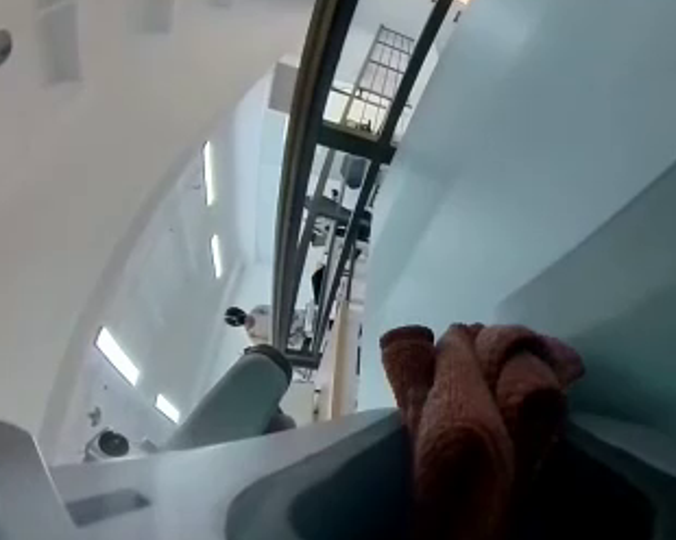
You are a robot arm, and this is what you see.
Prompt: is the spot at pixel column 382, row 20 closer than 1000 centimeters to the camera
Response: yes

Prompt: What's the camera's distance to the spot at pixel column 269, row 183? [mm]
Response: Approximately 5840 millimeters.

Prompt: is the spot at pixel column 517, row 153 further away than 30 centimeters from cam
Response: no

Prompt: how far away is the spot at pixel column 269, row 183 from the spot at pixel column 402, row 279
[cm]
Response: Somewhere around 575 centimeters.

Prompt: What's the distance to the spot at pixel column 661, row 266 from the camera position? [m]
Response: I'd estimate 0.07 meters.

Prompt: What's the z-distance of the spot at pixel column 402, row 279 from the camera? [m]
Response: Approximately 0.43 meters.

